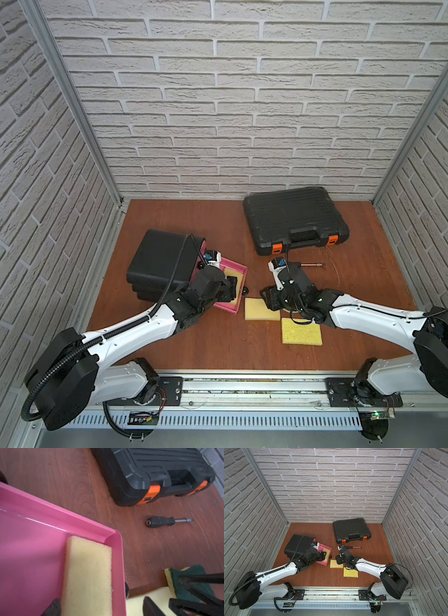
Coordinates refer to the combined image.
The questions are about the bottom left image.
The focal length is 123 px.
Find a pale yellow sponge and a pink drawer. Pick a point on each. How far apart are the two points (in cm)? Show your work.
Pale yellow sponge: pixel (88, 581), depth ~ 16.9 cm
Pink drawer: pixel (48, 511), depth ~ 16.4 cm
Offset across the image ~ 10.3 cm
Depth offset = 16.9 - 16.4 = 0.5 cm
Total distance = sqrt(offset across the image**2 + depth offset**2) = sqrt(10.3**2 + 0.5**2) = 10.3 cm
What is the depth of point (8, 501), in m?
0.148
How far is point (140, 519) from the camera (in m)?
0.308
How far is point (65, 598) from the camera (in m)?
0.152
